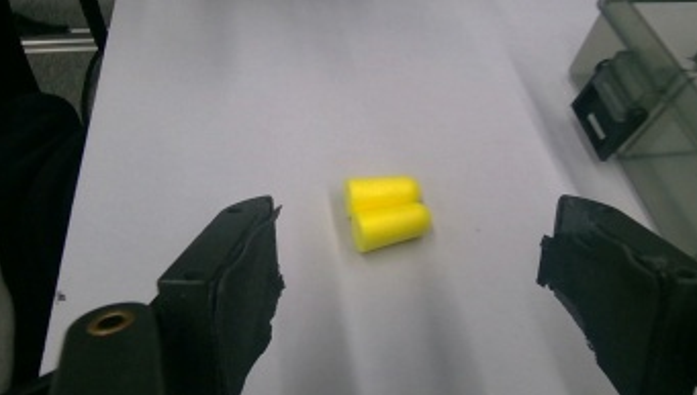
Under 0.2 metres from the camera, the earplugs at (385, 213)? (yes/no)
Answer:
Yes
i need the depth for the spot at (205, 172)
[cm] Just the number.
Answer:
15.4
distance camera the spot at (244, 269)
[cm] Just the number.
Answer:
7.0
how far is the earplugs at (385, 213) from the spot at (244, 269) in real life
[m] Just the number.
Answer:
0.070
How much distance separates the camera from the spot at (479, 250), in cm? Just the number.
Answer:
14.1
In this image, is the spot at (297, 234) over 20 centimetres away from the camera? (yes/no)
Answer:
No
